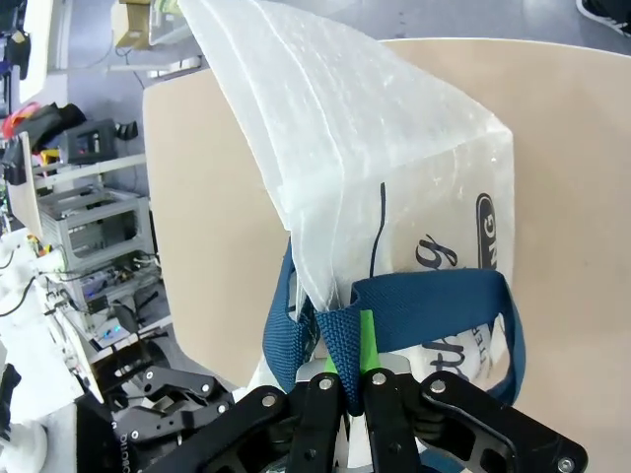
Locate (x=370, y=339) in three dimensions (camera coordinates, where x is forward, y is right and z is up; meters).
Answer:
(0.117, 0.021, -0.031)

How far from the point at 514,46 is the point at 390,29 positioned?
3.488ft

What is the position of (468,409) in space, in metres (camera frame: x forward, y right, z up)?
(0.082, 0.042, -0.043)

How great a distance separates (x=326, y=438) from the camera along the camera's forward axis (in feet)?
0.254

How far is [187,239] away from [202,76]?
0.323m

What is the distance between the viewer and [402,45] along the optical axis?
1.130 ft

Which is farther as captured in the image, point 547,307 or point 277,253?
point 277,253

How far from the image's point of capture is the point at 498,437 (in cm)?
7.1

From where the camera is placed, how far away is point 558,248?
0.294m

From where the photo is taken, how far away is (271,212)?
535 millimetres

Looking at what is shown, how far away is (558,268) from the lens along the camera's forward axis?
297 millimetres

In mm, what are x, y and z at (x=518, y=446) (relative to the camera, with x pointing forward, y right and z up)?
(65, 49, -47)

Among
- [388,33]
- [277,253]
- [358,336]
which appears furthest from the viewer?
[388,33]

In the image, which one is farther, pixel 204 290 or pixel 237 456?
pixel 204 290

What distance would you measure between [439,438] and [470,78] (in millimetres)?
340

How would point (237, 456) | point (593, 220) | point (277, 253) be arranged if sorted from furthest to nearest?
point (277, 253), point (593, 220), point (237, 456)

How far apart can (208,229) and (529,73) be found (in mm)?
565

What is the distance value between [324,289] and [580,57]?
0.328 m

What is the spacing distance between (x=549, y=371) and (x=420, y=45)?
38.1cm

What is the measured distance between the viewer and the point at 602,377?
0.274 meters

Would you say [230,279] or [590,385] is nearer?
[590,385]

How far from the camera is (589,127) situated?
24.8 centimetres

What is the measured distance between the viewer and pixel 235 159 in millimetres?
563
